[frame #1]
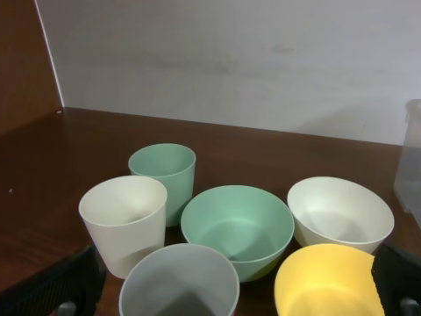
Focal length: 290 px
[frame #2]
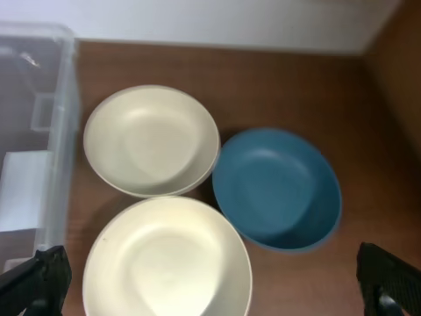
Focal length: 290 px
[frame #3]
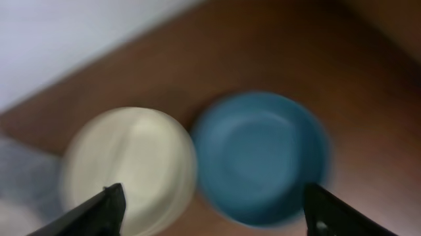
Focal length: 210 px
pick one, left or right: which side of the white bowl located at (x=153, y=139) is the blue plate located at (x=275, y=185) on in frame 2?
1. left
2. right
2
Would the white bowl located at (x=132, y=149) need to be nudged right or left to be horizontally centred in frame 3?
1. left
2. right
2
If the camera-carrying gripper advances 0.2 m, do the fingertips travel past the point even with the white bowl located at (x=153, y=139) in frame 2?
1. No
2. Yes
1
